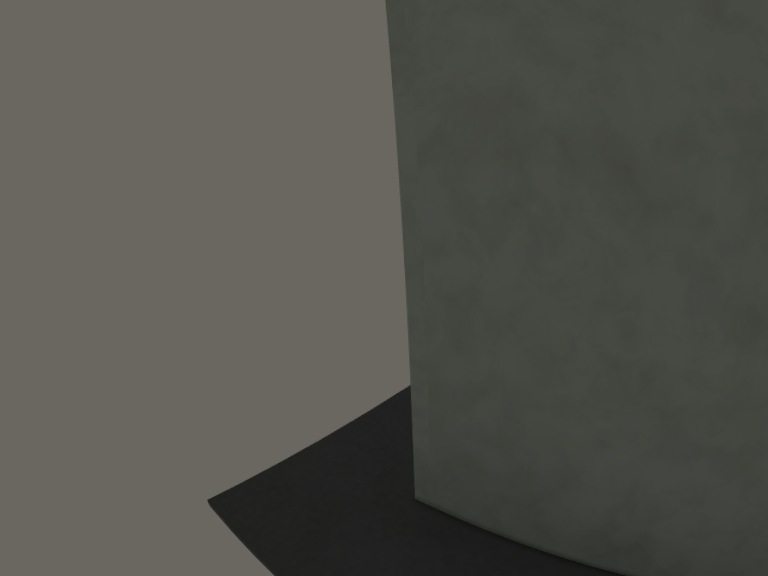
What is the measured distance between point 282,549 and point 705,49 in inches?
103.51

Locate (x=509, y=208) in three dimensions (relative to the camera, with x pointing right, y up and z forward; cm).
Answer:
(43.5, 27.5, 123.2)

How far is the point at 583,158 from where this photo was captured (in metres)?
1.021

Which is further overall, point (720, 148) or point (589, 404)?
point (589, 404)

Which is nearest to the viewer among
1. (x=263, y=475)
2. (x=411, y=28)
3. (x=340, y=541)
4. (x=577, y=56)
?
(x=577, y=56)

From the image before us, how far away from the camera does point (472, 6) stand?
1.105m

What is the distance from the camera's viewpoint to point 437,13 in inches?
47.38

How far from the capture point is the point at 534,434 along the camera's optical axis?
132.9 cm

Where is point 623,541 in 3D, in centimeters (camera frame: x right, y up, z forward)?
(100.6, -106.5, 109.6)

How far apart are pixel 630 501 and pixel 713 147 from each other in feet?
4.202

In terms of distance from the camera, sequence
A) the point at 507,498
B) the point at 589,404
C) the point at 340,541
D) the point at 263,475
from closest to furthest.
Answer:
the point at 589,404
the point at 507,498
the point at 340,541
the point at 263,475

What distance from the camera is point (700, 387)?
34.48 inches

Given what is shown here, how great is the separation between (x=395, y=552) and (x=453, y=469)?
1.671 ft

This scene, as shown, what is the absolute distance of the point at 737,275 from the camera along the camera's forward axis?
0.756m

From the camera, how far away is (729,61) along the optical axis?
2.006 feet

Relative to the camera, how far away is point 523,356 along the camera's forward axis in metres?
1.309

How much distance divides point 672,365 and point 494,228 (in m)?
0.785

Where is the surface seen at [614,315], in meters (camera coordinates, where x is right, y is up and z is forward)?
(0.745, -0.089, 1.056)

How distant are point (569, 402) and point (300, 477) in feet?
5.497

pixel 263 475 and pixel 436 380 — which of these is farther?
pixel 263 475

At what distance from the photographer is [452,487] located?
167.5cm

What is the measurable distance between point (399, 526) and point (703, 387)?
1.543 metres

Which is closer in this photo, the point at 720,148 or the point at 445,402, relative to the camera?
the point at 720,148
